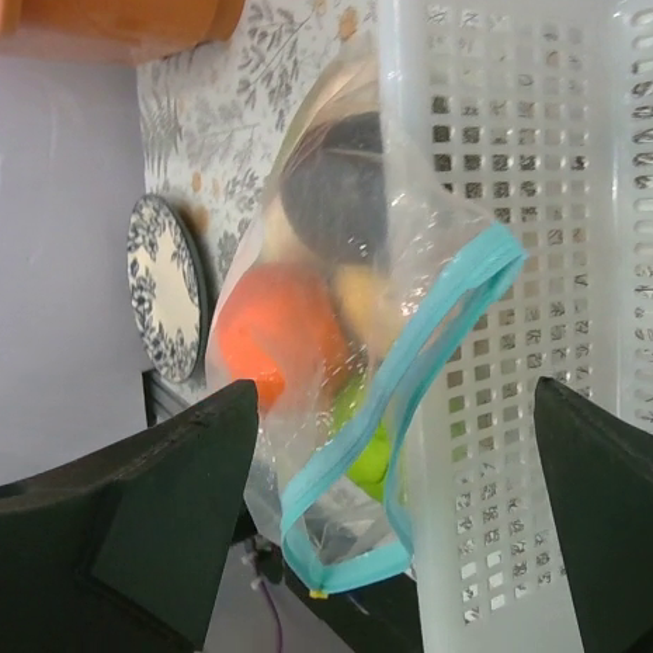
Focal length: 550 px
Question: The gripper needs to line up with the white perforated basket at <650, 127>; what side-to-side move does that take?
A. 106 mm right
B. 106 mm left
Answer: A

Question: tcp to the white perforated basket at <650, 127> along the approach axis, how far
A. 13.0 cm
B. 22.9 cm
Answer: A

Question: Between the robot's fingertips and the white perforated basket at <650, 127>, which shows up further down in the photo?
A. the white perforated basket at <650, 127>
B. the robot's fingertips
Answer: B

